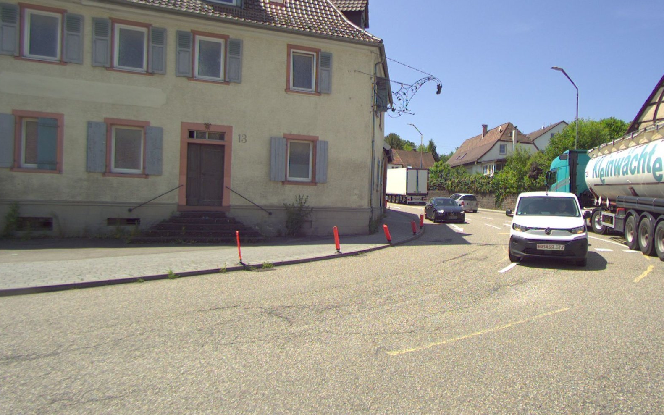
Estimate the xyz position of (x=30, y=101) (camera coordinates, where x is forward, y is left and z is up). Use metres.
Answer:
(12.85, 8.89, 3.02)

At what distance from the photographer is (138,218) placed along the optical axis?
1363 cm

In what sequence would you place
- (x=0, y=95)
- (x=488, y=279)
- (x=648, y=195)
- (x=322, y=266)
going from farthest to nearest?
(x=0, y=95) > (x=648, y=195) > (x=322, y=266) > (x=488, y=279)

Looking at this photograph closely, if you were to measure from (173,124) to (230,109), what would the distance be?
1.86 meters

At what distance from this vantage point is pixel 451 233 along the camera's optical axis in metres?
16.7

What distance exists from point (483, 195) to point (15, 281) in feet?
120

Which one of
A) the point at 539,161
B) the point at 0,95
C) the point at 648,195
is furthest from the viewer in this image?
the point at 539,161

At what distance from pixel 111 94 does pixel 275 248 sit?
7.24m

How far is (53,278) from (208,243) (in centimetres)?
487

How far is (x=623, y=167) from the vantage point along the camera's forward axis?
518 inches

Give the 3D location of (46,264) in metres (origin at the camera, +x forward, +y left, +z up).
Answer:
(8.50, 5.54, -1.06)

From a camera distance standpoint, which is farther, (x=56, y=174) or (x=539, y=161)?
(x=539, y=161)

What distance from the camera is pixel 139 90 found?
13602 millimetres

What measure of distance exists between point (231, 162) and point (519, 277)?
9967mm

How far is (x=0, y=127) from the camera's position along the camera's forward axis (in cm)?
1262

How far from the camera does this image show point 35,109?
12863mm

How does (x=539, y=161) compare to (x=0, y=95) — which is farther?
(x=539, y=161)

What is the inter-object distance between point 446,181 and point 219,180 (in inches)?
1353

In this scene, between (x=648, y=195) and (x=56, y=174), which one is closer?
(x=648, y=195)

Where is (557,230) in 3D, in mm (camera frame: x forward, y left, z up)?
(9371, -5279, -513)

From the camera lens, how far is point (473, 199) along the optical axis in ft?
109

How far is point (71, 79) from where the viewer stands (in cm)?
1312

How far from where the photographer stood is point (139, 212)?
13634 millimetres
